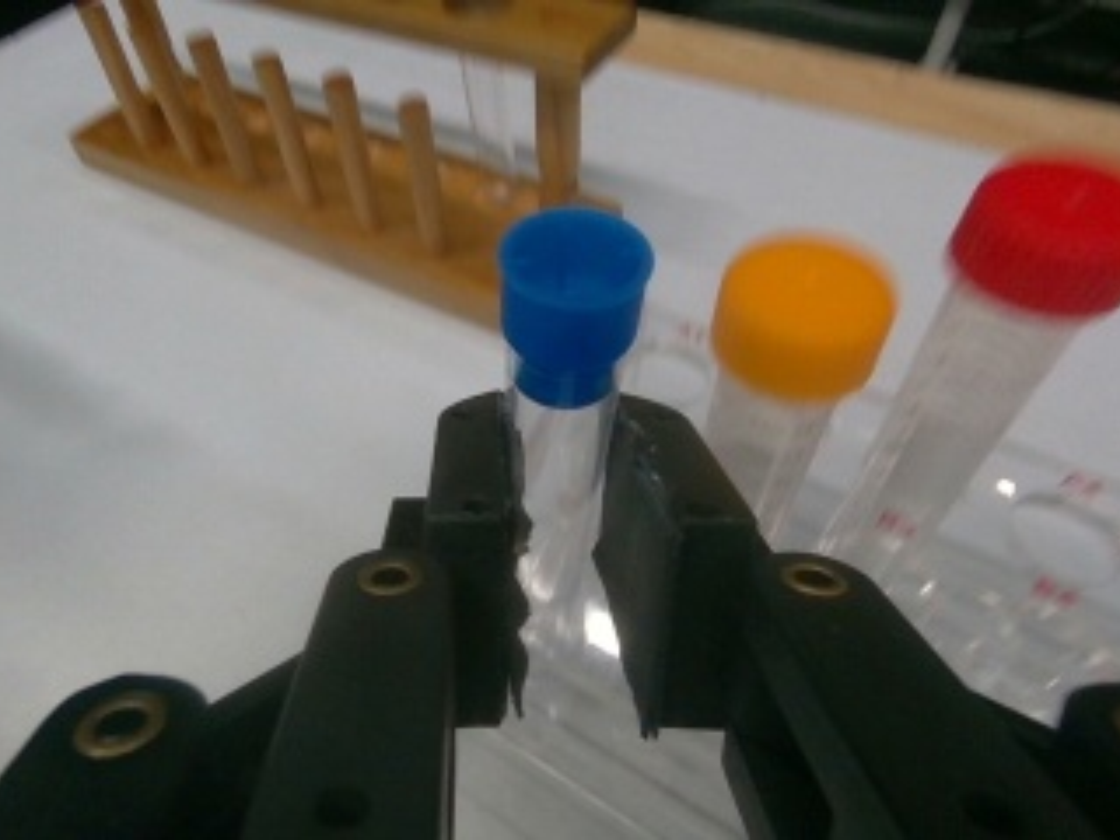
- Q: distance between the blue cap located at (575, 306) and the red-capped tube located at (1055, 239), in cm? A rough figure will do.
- About 7 cm, straight-line.
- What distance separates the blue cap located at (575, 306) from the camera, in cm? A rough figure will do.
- Roughly 6 cm.
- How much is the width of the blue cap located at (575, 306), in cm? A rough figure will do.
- Approximately 1 cm.
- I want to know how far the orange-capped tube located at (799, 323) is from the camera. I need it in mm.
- It's roughly 90 mm from the lens.
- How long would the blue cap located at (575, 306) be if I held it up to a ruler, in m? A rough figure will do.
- Probably 0.02 m.
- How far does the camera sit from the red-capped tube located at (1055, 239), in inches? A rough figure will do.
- 3 in from the camera.
